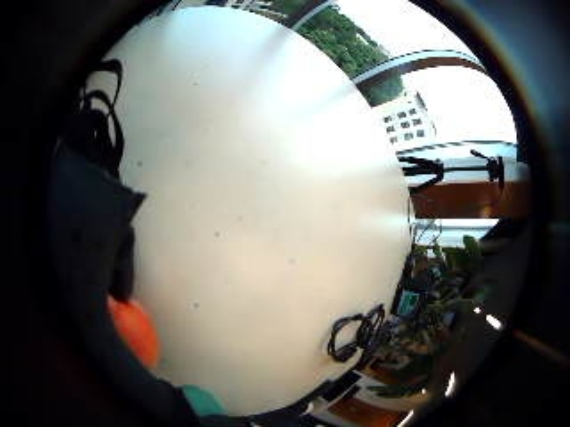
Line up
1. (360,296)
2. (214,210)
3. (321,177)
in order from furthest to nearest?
(360,296) > (321,177) > (214,210)

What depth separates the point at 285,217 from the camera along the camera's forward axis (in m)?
0.081

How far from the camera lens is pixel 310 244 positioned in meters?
0.091

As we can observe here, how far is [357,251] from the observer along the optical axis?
0.125m

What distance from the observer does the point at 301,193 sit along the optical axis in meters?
0.087

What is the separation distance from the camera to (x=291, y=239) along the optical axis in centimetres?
8.3

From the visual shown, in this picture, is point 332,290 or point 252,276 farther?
point 332,290

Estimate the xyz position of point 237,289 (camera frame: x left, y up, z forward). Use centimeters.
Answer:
(2.8, -4.6, 6.4)

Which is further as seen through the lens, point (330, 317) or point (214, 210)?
point (330, 317)

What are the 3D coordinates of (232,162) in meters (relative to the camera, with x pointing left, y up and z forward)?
(0.029, 0.022, 0.064)

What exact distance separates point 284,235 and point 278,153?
0.050m

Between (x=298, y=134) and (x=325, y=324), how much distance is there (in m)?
0.174

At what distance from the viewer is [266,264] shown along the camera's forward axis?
7.4cm

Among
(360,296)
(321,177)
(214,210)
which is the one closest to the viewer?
(214,210)

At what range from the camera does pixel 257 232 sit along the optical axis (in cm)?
7.1

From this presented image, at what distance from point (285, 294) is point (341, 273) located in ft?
0.192

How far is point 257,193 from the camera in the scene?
71mm

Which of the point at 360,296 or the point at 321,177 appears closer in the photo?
the point at 321,177

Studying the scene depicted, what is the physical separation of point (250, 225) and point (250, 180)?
0.93 inches

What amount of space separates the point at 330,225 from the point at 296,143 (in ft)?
0.215

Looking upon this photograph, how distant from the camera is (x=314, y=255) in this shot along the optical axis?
0.093 metres

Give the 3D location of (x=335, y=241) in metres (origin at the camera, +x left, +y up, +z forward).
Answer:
(-0.038, -0.029, 0.106)
